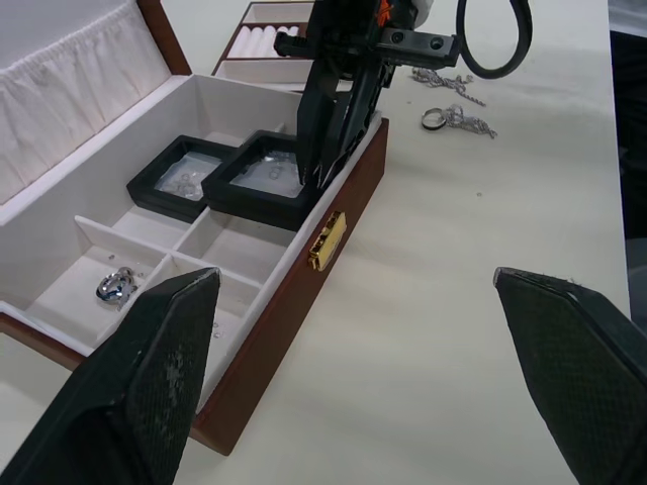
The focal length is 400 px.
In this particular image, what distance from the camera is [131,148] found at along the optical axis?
0.287m

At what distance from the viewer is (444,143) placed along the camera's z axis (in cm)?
33.4

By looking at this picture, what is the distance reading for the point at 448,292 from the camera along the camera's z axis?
0.799 ft

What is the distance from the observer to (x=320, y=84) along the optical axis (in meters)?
0.221

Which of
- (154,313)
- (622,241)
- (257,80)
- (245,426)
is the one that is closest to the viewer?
(154,313)

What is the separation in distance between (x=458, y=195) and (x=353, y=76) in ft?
0.402

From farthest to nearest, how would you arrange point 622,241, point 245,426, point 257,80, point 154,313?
point 257,80, point 622,241, point 245,426, point 154,313

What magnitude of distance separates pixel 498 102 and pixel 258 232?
0.258 m

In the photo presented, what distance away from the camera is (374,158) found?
0.271 metres

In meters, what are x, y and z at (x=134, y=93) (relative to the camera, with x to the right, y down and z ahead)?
(-0.148, -0.114, 0.307)

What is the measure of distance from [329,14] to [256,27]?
0.284 meters

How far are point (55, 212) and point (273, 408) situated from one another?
18.0 cm

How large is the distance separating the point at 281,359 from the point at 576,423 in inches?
6.34

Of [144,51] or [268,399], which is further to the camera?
[144,51]

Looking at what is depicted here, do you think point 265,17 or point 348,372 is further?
point 265,17

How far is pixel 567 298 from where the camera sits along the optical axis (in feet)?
0.246

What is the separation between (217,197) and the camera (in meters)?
0.246

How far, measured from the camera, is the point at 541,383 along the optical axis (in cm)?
8.2

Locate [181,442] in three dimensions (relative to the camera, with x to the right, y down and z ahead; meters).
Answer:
(-0.027, 0.038, 0.073)

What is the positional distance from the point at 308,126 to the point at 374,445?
0.544 ft

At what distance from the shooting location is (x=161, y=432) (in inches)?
2.55

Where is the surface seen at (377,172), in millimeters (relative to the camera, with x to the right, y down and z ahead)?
(38, -49, 292)

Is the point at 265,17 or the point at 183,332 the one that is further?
the point at 265,17
